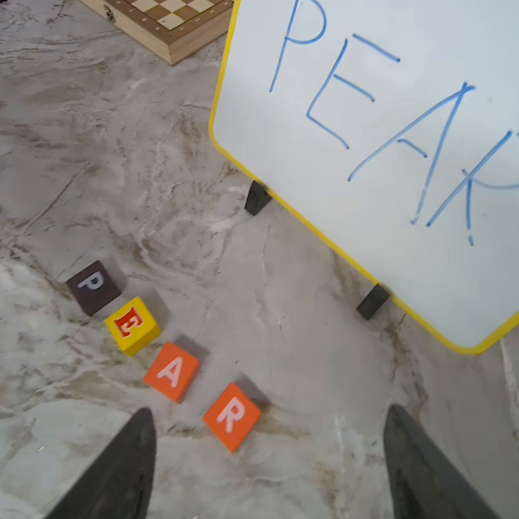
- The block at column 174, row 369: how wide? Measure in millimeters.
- 30 mm.
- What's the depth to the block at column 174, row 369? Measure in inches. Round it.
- 10 in.
